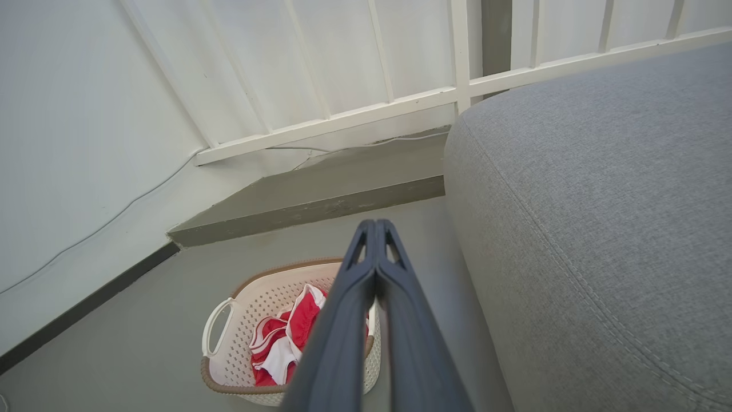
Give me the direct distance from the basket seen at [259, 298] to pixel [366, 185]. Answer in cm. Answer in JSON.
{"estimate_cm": 42.8}

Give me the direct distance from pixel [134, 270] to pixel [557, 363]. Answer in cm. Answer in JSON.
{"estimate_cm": 111.3}

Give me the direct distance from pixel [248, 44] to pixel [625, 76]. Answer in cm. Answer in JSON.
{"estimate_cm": 97.0}

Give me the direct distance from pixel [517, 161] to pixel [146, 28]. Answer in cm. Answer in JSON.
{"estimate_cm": 94.7}

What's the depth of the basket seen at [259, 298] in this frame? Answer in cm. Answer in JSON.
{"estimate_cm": 56.3}

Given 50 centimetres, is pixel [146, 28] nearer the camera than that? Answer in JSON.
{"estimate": false}

